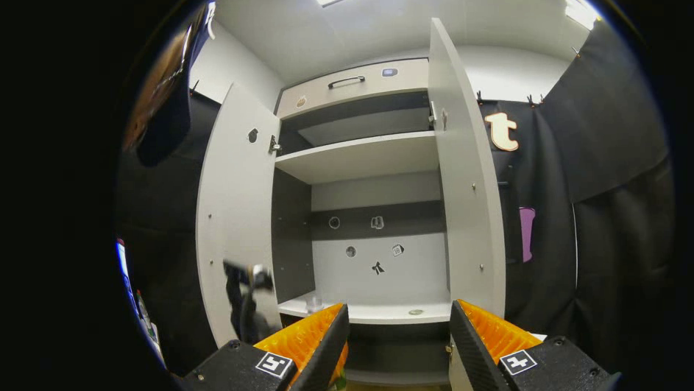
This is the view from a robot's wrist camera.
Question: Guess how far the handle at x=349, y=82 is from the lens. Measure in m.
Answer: The z-distance from the camera to the handle at x=349, y=82 is 0.589 m.

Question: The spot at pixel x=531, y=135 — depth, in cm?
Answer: The spot at pixel x=531, y=135 is at a depth of 80.6 cm.

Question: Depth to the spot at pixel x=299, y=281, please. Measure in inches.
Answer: The camera is separated from the spot at pixel x=299, y=281 by 27.7 in.

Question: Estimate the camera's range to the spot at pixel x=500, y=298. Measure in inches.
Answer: The spot at pixel x=500, y=298 has a depth from the camera of 5.6 in.

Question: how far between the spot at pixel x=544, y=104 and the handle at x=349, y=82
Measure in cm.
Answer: distance from the spot at pixel x=544, y=104 to the handle at x=349, y=82 is roughly 113.9 cm

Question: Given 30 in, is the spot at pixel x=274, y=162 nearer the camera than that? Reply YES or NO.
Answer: YES.

